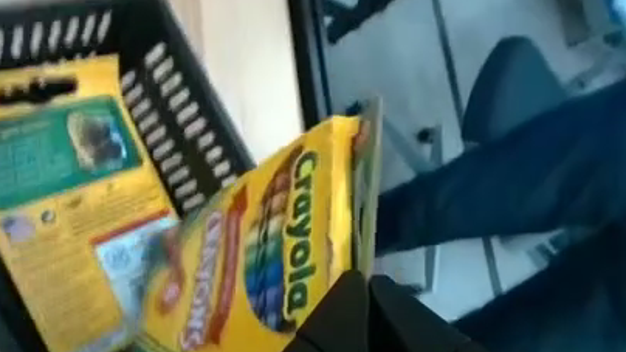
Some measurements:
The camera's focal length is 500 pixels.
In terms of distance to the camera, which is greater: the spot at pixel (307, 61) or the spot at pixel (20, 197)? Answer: the spot at pixel (307, 61)
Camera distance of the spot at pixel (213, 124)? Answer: 8.9 inches
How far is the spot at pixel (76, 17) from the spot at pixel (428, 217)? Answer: 31.9 inches
